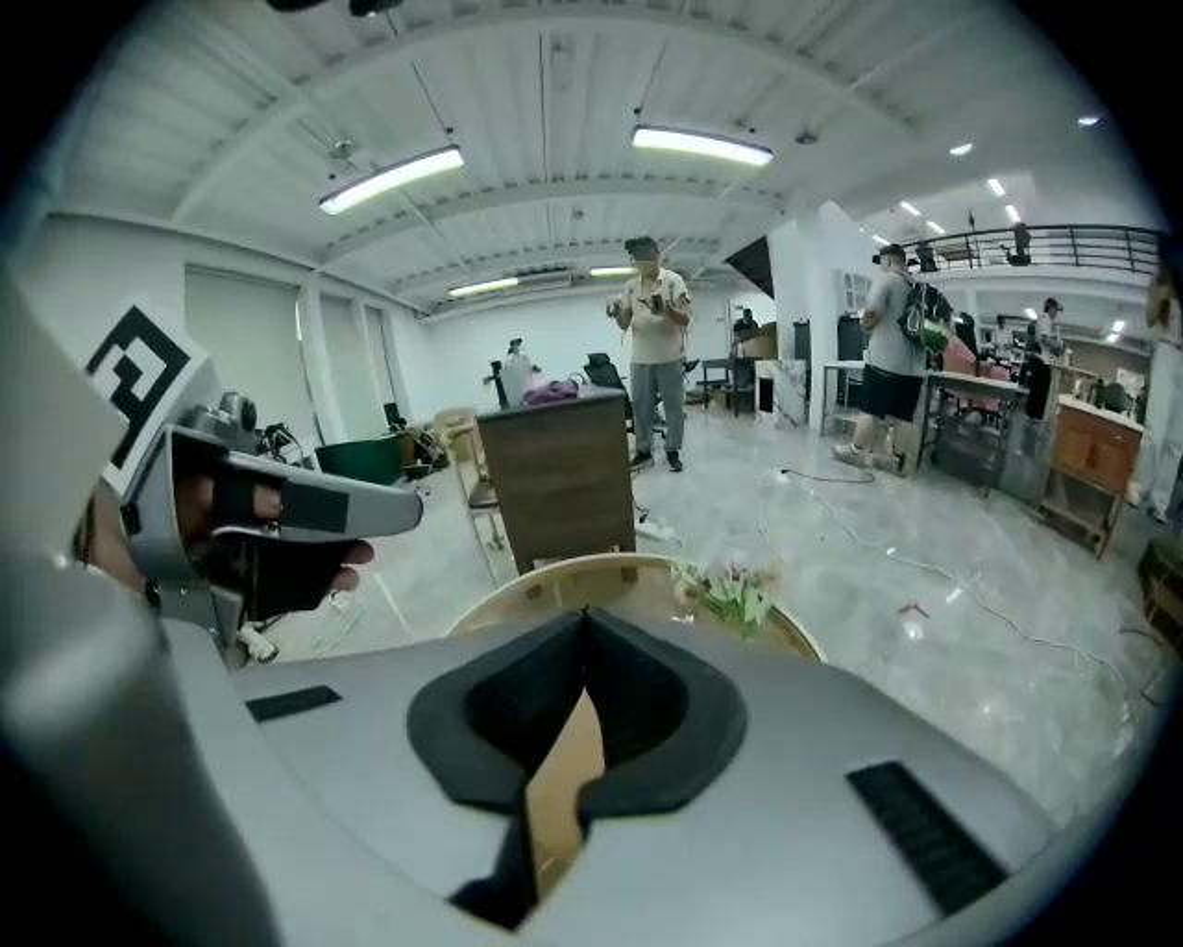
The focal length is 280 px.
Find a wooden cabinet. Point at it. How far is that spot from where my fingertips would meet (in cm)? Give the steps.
Where the fingertips would meet: pixel (570, 601), depth ≈ 10.7 cm
Wooden cabinet: pixel (553, 483), depth ≈ 92.2 cm
Forward = object depth − fingertip depth = 92.2 − 10.7 = 81.5 cm
Right of the fingertips ≈ -10.6 cm
Down from the fingertips ≈ -0.7 cm
Straight-line distance = √(forward² + right² + down²) = √(81.5² + (-10.6)² + (-0.7)²) = 82.2 cm
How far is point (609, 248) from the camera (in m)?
3.681
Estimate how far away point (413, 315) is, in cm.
448.5
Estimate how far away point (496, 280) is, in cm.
397.6
